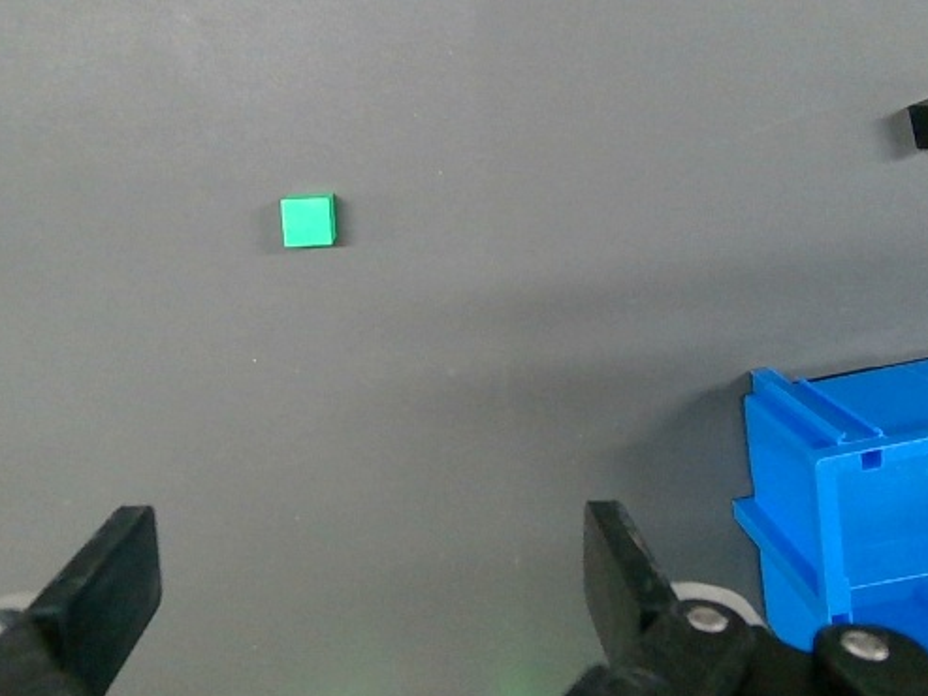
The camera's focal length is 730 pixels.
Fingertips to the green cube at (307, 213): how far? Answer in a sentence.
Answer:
The distance from the fingertips to the green cube at (307, 213) is 0.410m.
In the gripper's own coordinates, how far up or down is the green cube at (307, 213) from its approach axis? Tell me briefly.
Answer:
It's 0.076m up.
